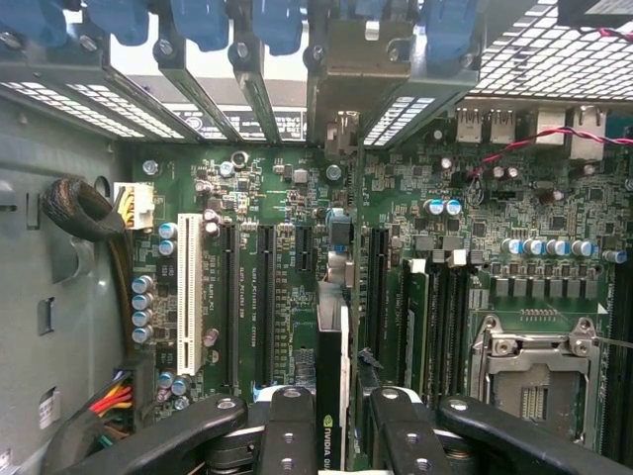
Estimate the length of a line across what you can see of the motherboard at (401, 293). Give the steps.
Physical size ≈ 27.1 cm
Endpoints: (135, 314), (613, 278)
Size in pixels = √((613 - 135)² + (314 - 278)²) = 479 px
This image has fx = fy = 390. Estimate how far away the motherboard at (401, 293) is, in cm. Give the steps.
Distance from the camera = focal length · physical size / size in pixels = 390 · 27.1 / 479 = 22.1 cm
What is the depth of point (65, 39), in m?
0.100
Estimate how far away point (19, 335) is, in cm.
14.2
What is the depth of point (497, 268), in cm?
22.0
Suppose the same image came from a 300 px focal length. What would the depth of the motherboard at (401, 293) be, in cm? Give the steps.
Distance from the camera = focal length · physical size / size in pixels = 300 · 27.1 / 479 = 17.0 cm
